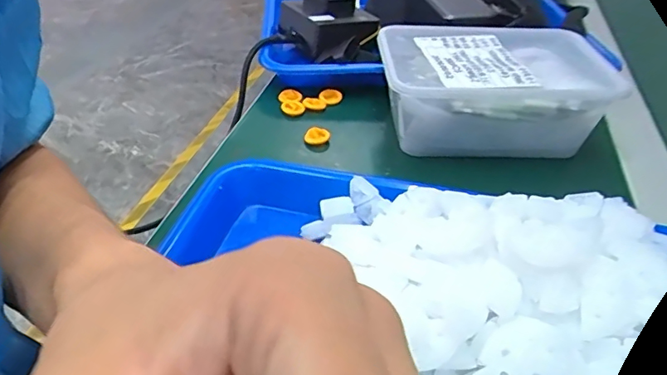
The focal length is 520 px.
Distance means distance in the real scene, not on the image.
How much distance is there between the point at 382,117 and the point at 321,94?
2.40 inches

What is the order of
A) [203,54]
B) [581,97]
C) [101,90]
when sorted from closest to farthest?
1. [581,97]
2. [101,90]
3. [203,54]

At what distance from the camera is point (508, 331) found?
0.688 ft

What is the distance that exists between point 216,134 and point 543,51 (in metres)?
1.33

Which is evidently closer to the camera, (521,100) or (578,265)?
(578,265)

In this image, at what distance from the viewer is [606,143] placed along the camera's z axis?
1.290 ft

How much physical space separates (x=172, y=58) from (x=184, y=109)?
17.99 inches

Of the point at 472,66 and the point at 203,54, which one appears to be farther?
the point at 203,54

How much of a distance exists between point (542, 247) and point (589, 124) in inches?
7.75

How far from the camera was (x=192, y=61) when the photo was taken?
6.740 ft

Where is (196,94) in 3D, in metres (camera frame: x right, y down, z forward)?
(-0.501, -0.340, 1.909)

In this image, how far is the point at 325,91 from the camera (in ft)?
1.51

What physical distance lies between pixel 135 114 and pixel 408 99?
1.52m

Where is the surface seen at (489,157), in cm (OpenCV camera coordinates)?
(12.0, -2.3, 40.2)

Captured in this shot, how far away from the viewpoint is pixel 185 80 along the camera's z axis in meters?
2.00

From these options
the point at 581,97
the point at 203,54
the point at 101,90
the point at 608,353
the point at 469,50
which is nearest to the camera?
the point at 608,353

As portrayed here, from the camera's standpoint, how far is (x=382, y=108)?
17.73 inches

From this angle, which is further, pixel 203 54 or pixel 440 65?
pixel 203 54

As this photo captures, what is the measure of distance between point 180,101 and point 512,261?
67.52 inches

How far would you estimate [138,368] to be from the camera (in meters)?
0.10

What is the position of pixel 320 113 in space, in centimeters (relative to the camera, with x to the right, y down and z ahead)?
(-1.1, -6.3, 44.4)

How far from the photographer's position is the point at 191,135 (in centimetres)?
160.6

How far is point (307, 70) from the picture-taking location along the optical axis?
1.483 ft
